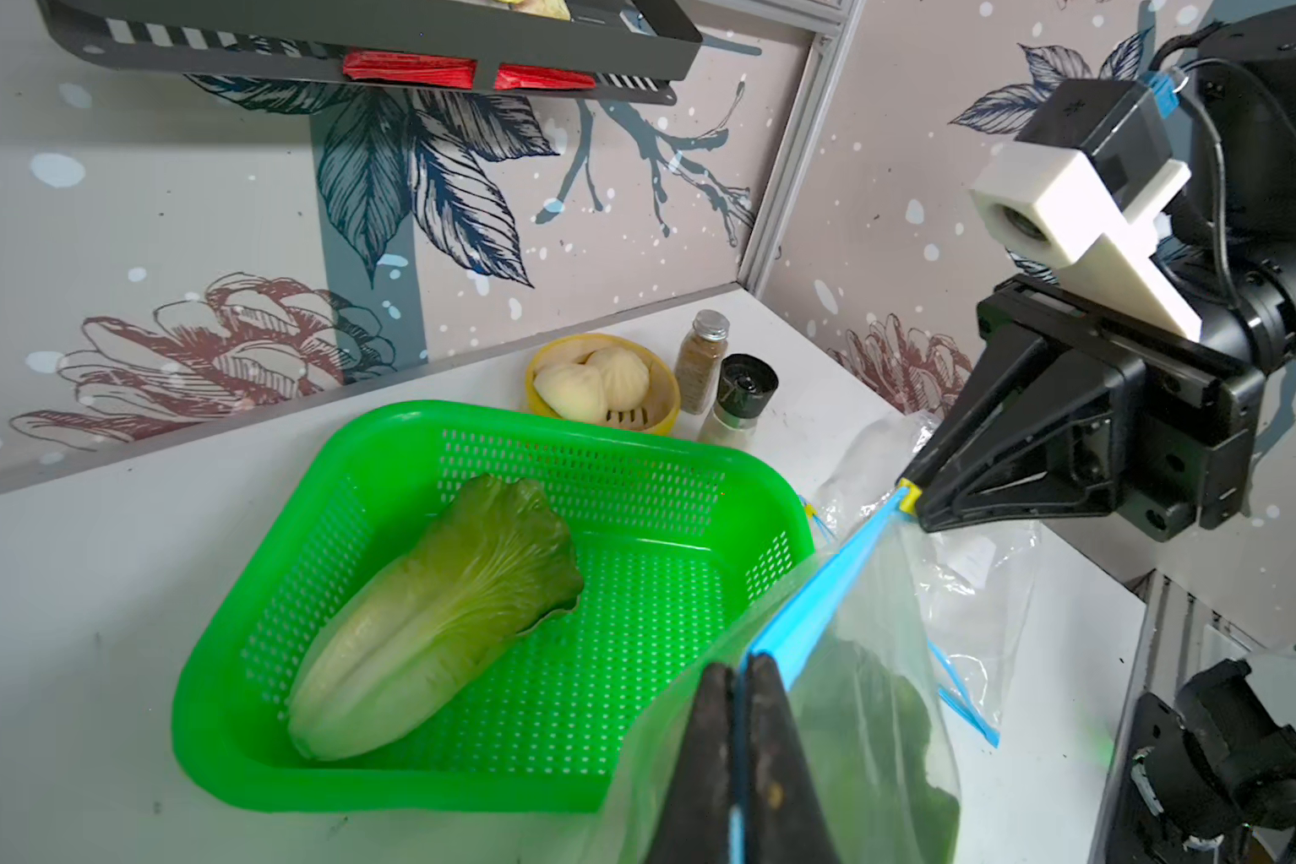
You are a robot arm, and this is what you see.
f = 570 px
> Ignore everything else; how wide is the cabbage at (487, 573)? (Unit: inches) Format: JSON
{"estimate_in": 3.4}
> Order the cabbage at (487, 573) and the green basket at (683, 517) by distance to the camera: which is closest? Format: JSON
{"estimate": "cabbage"}
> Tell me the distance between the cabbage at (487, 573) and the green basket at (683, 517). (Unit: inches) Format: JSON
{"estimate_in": 8.1}
